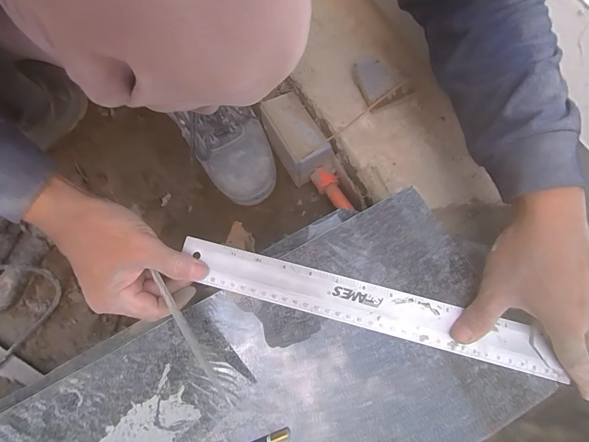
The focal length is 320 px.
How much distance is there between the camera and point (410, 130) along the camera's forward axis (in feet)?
1.39

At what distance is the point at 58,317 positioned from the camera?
437mm

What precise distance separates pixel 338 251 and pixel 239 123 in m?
0.27

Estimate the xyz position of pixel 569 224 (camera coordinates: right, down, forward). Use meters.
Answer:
(0.202, 0.003, 0.236)

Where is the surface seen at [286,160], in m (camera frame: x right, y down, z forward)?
(-0.012, -0.090, 0.477)

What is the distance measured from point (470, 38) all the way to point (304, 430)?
13.76 inches

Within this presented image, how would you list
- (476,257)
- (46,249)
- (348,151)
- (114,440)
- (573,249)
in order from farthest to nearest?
(46,249)
(348,151)
(476,257)
(114,440)
(573,249)

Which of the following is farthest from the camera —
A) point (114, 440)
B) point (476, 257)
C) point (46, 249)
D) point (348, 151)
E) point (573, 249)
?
point (46, 249)

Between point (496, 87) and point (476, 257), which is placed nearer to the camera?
point (496, 87)

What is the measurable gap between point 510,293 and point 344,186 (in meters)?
0.26

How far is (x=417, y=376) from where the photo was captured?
0.913ft

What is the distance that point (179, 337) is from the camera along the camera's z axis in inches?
11.46

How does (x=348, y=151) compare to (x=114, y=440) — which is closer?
(x=114, y=440)

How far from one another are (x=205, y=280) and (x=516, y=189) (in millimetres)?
272

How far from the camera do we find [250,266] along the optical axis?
303mm

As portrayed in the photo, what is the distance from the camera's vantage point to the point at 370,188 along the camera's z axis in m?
0.41

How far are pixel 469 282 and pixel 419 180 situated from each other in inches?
5.91

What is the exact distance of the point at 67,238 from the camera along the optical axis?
24.9 cm

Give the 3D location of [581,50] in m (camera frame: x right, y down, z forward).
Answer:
(0.293, -0.174, 0.327)

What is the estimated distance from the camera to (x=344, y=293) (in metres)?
0.30

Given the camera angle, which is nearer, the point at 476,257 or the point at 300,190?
the point at 476,257

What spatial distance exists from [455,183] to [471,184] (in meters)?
0.02

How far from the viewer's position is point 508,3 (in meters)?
0.25
